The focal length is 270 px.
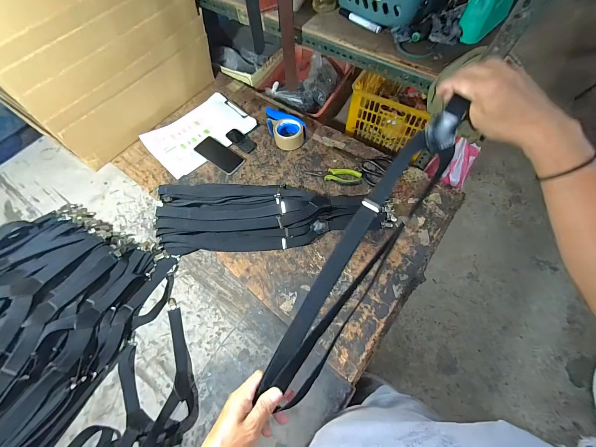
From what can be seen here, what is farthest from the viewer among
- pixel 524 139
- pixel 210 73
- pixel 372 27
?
pixel 210 73

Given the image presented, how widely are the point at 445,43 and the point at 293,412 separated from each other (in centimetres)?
88.0

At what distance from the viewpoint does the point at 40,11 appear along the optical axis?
54.3cm

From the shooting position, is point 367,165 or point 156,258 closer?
point 156,258

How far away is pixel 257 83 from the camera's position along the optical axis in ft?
3.62

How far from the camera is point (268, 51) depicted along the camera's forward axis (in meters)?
1.10

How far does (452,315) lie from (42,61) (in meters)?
1.68

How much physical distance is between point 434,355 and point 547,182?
1.17 metres

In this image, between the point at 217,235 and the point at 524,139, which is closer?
the point at 524,139

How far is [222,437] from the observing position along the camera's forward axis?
33.1cm

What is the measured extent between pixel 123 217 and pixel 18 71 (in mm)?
379

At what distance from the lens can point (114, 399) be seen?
0.57m

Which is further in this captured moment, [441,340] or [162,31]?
[441,340]

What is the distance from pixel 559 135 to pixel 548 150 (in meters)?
0.02

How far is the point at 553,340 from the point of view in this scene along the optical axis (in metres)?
1.23

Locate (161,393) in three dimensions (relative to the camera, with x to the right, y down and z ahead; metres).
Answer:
(-0.292, 0.363, 0.578)

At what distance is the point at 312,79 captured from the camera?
106.5cm

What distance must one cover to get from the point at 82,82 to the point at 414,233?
0.92 metres

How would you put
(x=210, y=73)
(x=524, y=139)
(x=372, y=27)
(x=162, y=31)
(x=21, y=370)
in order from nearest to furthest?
1. (x=524, y=139)
2. (x=21, y=370)
3. (x=372, y=27)
4. (x=162, y=31)
5. (x=210, y=73)

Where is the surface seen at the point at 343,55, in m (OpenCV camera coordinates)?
(0.117, -0.434, 0.698)

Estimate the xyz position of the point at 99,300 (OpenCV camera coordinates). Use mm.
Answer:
(-445, 173, 606)

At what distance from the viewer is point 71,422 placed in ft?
1.81

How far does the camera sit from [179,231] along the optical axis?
2.248ft
